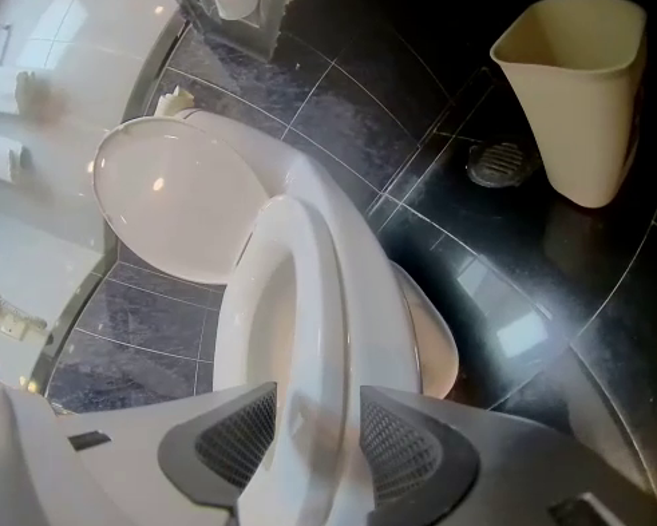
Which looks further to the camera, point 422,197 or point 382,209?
point 382,209

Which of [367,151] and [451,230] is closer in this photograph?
[451,230]

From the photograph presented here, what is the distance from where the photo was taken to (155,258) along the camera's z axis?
0.413m

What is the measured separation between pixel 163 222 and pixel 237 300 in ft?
0.847

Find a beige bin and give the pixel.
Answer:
[572,83]

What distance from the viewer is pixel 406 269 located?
56.8 centimetres

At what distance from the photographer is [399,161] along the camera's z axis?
0.686m

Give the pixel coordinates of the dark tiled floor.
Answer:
[464, 271]

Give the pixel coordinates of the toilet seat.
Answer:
(292, 312)

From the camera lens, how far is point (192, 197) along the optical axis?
1.206 ft

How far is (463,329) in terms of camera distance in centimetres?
39.1

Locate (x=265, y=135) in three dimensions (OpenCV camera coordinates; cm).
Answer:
(-14.8, -31.1, 44.1)

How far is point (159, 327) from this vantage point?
0.518 m

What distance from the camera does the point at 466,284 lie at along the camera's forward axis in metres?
0.423

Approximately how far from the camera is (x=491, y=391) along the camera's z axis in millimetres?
291

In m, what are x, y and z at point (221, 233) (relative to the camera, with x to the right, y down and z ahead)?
(-0.233, -0.068, 0.410)

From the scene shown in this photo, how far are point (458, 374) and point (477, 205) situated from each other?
1.344 ft

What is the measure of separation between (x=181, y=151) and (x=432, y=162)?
0.694m

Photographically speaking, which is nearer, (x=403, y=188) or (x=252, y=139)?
(x=252, y=139)

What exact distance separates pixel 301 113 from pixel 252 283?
19.97 inches
